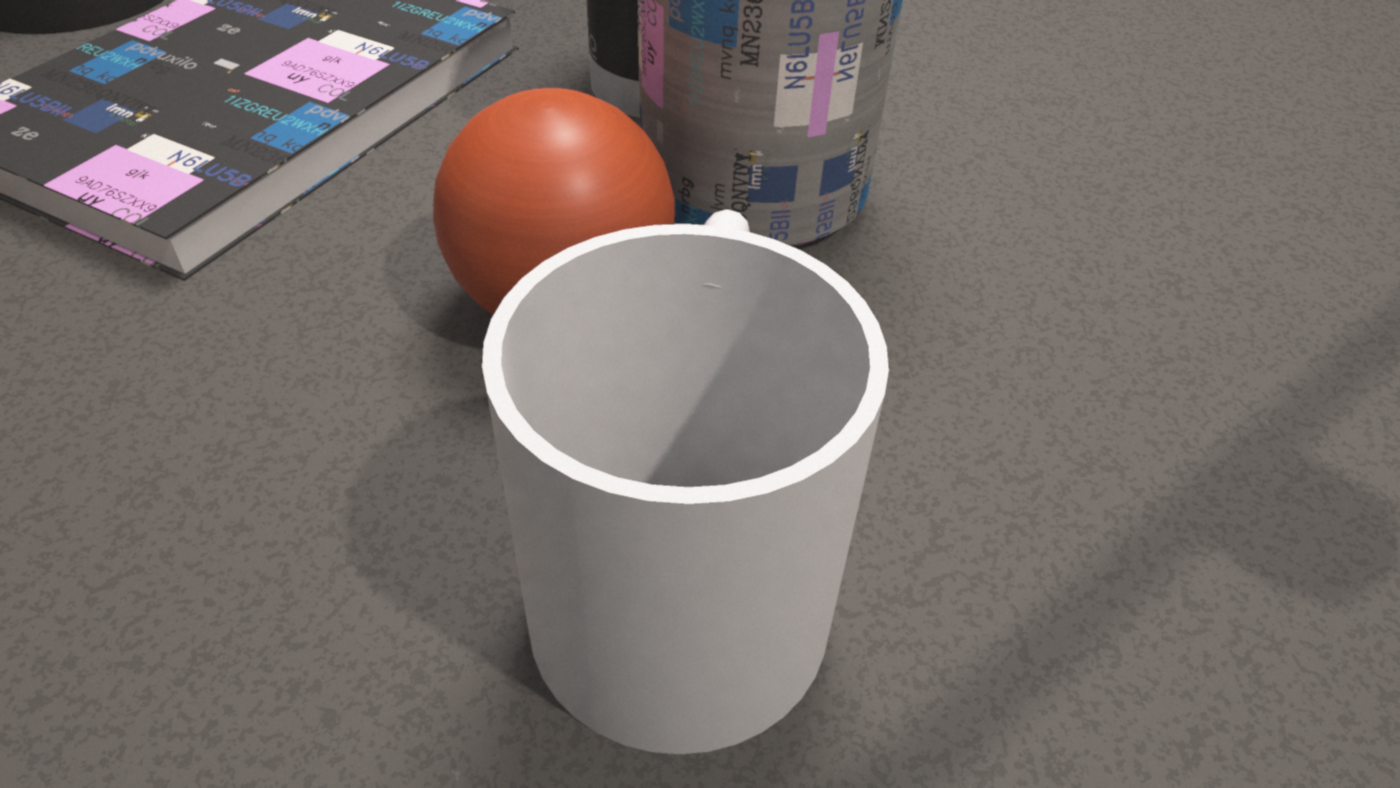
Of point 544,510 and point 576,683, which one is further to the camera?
point 576,683

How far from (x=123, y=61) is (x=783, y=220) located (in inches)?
9.94

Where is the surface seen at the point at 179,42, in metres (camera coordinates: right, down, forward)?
(-0.196, -0.133, 0.377)

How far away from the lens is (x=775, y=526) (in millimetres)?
156

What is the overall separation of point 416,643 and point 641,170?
12.9 cm

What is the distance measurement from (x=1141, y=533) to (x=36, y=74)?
1.290 ft

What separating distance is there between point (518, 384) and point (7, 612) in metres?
0.138

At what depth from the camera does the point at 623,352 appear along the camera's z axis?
0.211 m

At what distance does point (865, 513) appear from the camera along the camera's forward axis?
0.251 metres

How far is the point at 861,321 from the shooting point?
176 millimetres

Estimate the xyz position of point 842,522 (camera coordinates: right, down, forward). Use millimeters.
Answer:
(25, 22, 173)

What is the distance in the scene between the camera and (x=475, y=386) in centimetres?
27.8

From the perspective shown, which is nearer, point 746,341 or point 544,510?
point 544,510

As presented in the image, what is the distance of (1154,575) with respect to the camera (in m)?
0.241

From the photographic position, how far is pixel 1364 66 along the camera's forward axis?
0.428 meters

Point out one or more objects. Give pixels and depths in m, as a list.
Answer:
- ball (541,186): 0.247 m

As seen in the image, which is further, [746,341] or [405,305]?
[405,305]

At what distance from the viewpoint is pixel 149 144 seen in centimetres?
32.8
